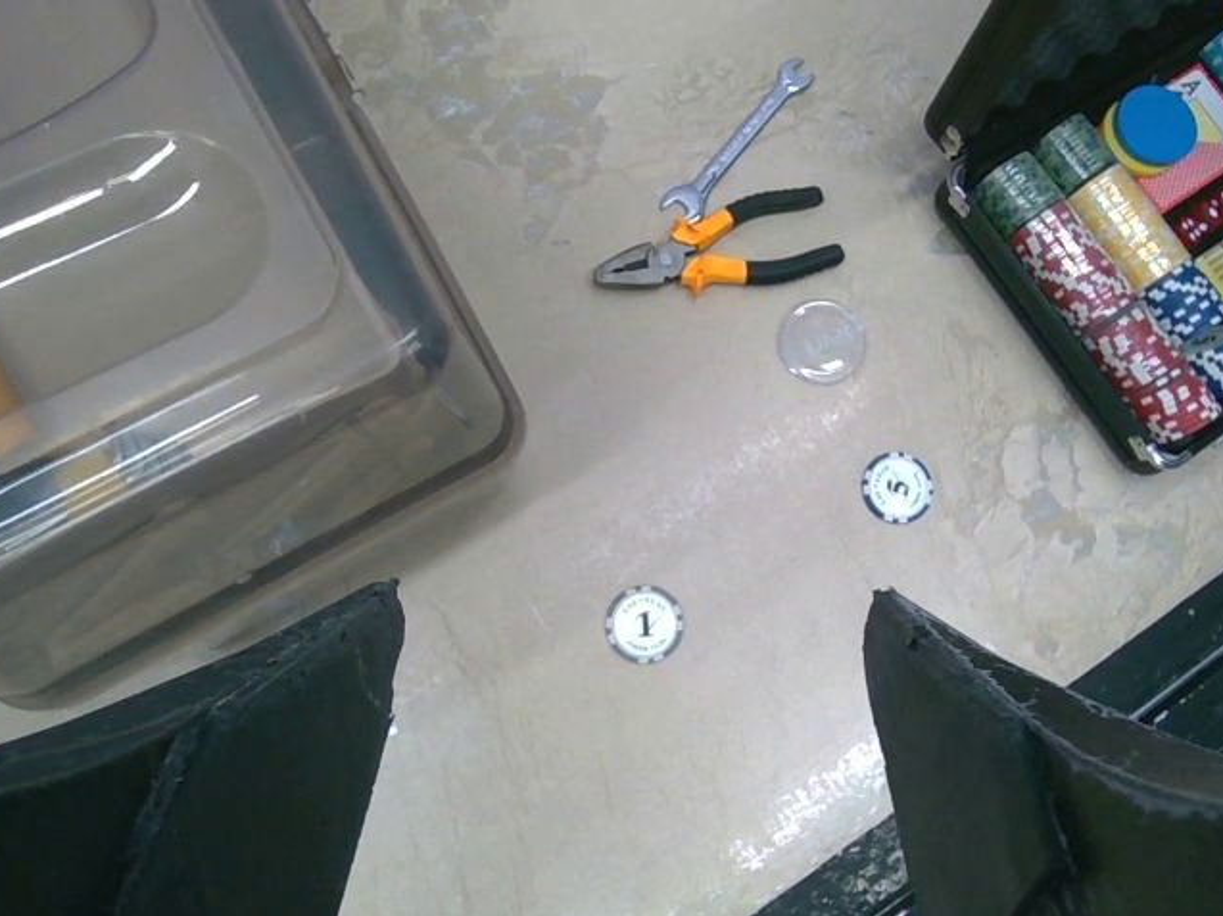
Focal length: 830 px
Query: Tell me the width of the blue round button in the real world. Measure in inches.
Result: 1.9
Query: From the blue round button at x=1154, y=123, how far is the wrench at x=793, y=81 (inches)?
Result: 8.3
